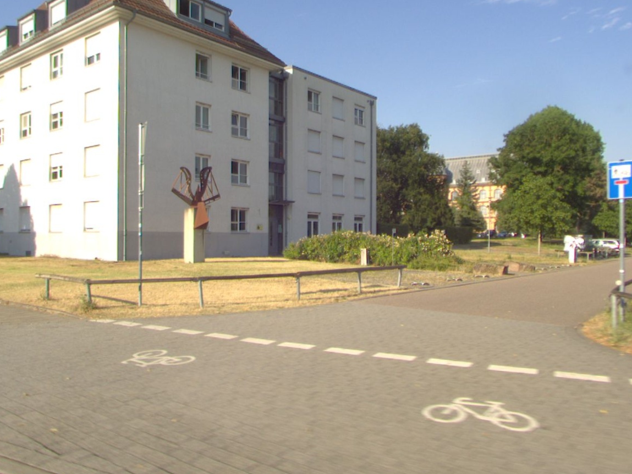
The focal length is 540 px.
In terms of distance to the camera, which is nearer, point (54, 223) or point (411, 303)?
point (411, 303)

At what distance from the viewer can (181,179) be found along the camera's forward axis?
28.1m

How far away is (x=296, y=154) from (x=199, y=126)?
7.67 m

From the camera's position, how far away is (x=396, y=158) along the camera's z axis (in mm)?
75964

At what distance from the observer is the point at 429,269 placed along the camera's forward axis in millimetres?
25585

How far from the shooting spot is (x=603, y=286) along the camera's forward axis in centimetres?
2064

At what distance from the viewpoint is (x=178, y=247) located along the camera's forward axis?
91.7ft

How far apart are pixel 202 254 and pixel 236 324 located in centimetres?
1629

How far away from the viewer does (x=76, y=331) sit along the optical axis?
27.7 feet

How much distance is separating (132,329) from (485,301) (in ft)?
29.7

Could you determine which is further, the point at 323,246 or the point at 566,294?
the point at 323,246

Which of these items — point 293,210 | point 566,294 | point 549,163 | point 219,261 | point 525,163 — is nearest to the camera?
point 566,294

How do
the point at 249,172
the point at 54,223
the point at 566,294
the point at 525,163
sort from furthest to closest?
1. the point at 525,163
2. the point at 249,172
3. the point at 54,223
4. the point at 566,294

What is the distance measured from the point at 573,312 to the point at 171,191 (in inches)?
804

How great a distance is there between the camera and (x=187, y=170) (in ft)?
81.0

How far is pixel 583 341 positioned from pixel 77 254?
81.9 feet

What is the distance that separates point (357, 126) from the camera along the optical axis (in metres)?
41.5

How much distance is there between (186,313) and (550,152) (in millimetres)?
64568

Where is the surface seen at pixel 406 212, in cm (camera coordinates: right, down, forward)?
(1233, -321, 7448)

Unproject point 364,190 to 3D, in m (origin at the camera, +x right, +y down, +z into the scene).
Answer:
(3.77, -3.51, 42.53)

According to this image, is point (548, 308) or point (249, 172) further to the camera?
point (249, 172)

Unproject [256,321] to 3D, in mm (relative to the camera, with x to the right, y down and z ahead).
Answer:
(-1084, 1453, 9686)

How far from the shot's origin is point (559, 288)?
61.5ft
